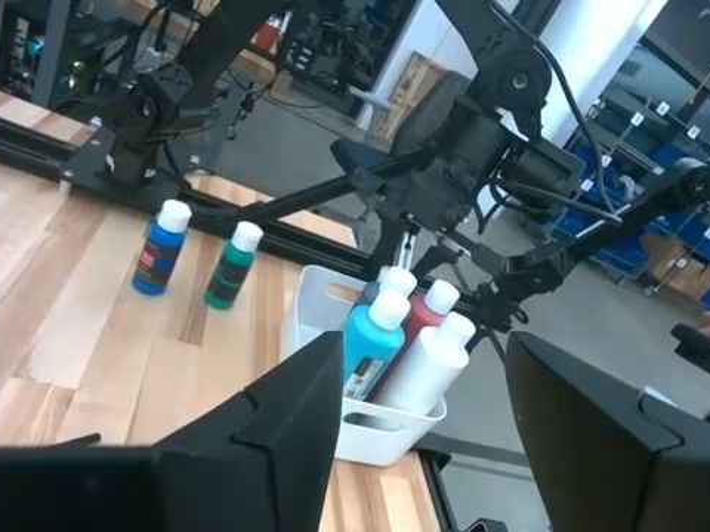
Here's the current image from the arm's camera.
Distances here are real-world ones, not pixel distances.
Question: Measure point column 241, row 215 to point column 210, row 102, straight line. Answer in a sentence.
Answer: The distance is about 14.5 cm.

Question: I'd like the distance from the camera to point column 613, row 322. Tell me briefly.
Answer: 362.0 cm.

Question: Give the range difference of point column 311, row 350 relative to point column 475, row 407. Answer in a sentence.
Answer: Depth difference is -194.3 cm.

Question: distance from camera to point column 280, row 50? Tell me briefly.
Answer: Maybe 178.4 cm.

